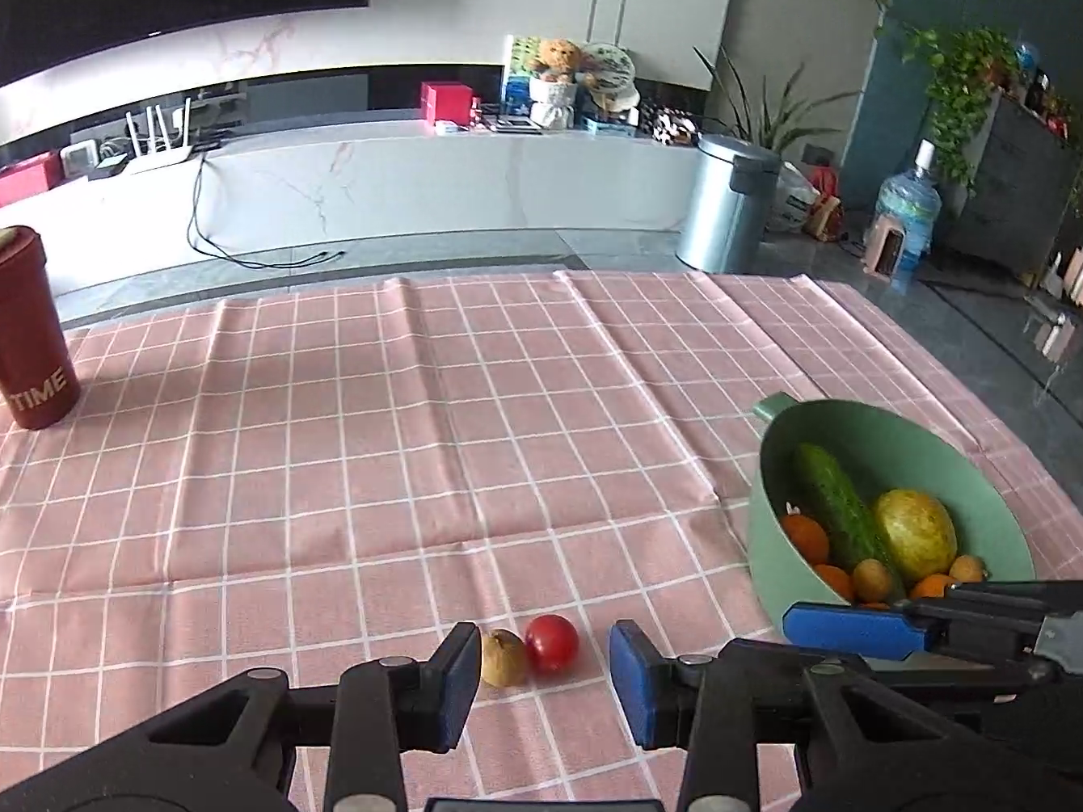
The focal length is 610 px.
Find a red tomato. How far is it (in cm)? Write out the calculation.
Location: (551, 639)
Endpoints: (545, 614), (559, 671)
Apparent span = sqrt((559 - 545)^2 + (671 - 614)^2) = 59 px
Physical span ≈ 2.9 cm
Distance from the camera = focal length * physical span / apparent span = 610 * 2.9 / 59 = 30.0 cm
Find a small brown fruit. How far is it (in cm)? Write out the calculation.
Location: (502, 646)
Endpoints: (504, 629), (504, 687)
Apparent span = 687 - 629 = 58 px
Physical span ≈ 2.8 cm
Distance from the camera = focal length * physical span / apparent span = 610 * 2.8 / 58 = 29.4 cm
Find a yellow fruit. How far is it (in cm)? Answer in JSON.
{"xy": [915, 523], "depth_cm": 32.5}
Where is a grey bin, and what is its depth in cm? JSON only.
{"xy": [735, 183], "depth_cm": 146.8}
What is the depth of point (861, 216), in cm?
229.5
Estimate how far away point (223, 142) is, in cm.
135.3
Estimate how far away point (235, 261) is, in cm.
146.0
